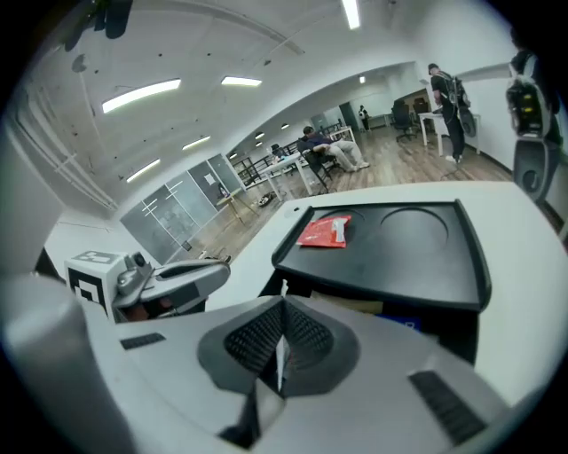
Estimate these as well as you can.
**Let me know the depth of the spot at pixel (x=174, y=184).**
3.94 meters

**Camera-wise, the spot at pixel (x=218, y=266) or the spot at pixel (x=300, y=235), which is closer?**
the spot at pixel (x=218, y=266)

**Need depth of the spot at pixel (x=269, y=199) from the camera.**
3.18 meters

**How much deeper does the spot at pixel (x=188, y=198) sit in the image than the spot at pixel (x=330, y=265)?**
4.12 meters

